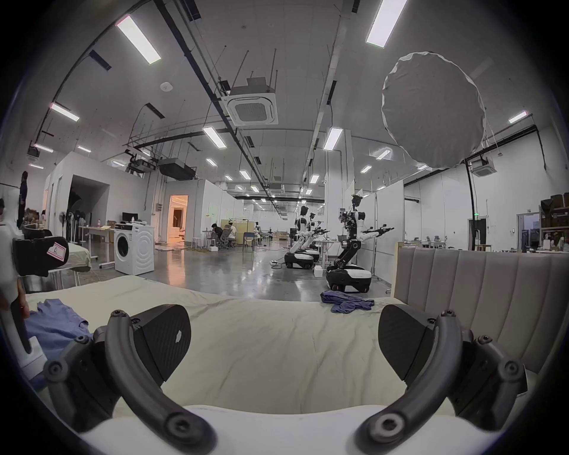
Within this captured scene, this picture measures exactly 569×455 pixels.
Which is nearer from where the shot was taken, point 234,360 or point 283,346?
point 234,360

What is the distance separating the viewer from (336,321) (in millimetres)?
699

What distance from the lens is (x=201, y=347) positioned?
43.2cm

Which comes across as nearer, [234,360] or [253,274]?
[234,360]

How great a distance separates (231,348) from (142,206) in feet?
28.455

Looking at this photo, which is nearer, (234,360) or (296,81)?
(234,360)

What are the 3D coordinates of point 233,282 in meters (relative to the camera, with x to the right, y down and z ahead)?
(-0.906, 0.972, 2.806)

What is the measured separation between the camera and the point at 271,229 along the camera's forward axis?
25.464ft

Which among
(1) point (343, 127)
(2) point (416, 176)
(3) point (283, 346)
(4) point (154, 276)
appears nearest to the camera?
(3) point (283, 346)

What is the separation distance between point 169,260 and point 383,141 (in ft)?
30.974

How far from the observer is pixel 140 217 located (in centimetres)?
594.5

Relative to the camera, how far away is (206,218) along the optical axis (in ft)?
22.780

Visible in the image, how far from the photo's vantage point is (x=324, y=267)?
12.506 ft

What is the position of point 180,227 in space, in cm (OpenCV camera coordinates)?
(-498.5, -2.8, 710.2)

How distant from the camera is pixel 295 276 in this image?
340.6 centimetres

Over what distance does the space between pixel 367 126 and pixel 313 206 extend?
447.4cm

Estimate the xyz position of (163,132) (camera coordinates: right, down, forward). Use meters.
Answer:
(-5.545, -4.362, 5.581)

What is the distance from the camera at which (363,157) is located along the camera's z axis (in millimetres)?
7122

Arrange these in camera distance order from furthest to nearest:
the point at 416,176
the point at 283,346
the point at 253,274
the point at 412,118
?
the point at 416,176
the point at 253,274
the point at 412,118
the point at 283,346

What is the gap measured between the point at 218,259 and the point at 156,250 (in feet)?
8.527

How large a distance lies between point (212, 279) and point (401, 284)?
2894 mm

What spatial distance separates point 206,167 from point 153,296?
27.293ft

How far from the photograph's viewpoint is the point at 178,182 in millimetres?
6906
